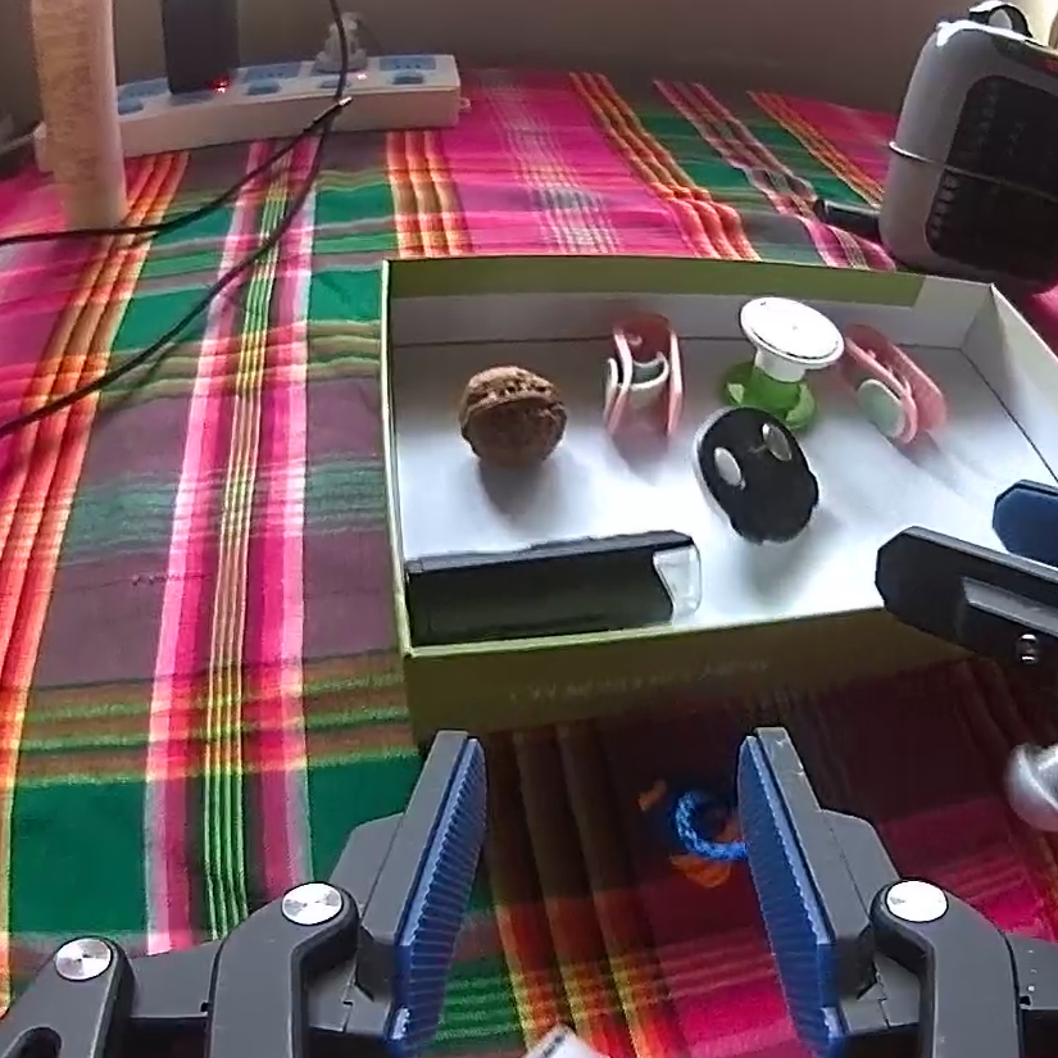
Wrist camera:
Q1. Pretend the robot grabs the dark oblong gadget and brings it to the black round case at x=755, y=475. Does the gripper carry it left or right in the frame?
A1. right

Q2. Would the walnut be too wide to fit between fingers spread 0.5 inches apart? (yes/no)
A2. yes

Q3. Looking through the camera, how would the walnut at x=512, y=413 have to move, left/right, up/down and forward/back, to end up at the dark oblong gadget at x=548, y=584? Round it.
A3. right by 1 inch, down by 2 inches, back by 2 inches

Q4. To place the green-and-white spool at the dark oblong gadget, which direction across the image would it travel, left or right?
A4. left

